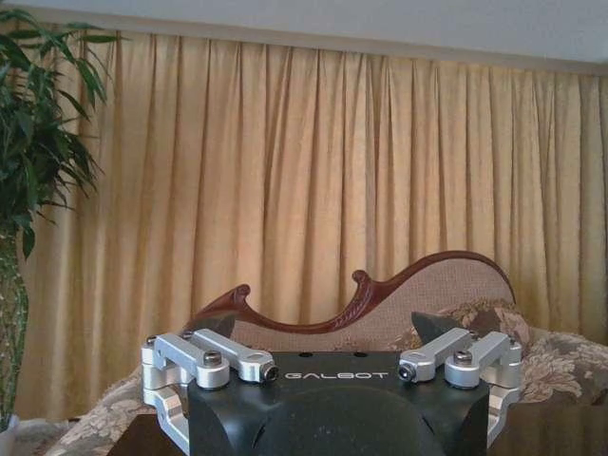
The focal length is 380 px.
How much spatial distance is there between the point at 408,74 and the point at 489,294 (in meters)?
1.517

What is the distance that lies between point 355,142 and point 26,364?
2273 millimetres

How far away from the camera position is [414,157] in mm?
2443

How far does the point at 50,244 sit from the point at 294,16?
1830 mm

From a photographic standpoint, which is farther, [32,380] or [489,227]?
[489,227]

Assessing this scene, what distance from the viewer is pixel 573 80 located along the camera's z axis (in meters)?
2.626

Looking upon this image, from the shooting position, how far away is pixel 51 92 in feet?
5.568

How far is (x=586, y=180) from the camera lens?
2.574 metres

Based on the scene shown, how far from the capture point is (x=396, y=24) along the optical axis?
1.976m

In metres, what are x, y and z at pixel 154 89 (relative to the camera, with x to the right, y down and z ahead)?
(-0.901, -0.855, 2.223)

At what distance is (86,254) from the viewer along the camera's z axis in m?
2.134

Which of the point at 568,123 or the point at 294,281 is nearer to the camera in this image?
the point at 294,281

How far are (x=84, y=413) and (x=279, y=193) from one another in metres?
1.634

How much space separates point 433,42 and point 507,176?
102.3 cm

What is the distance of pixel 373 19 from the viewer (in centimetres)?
194.3

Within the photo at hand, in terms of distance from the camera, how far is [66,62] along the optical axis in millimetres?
2126

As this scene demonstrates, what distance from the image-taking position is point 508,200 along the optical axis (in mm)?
2512

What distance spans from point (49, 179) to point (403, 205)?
1.921 meters

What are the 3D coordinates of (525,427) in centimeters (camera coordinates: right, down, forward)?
(32.1, 28.3, 54.1)

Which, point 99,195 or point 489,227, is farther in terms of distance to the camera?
point 489,227

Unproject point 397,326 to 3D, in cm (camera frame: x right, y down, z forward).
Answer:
(42.1, 42.7, 170.9)
